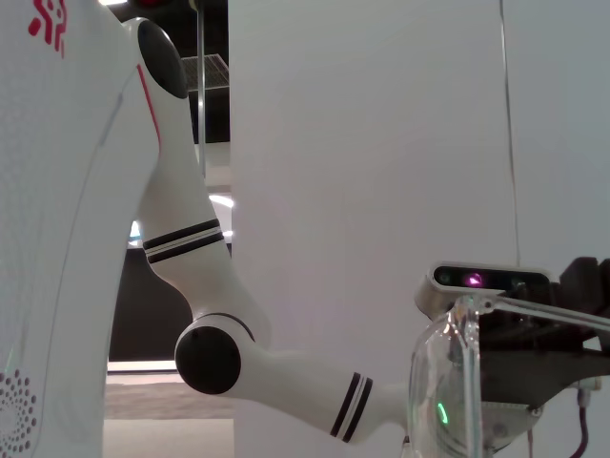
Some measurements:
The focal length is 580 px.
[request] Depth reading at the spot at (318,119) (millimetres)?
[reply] 845
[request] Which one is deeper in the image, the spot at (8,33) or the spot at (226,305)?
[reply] spot at (226,305)
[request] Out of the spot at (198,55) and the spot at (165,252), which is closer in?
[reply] spot at (165,252)
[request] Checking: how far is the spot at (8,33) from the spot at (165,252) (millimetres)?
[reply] 319
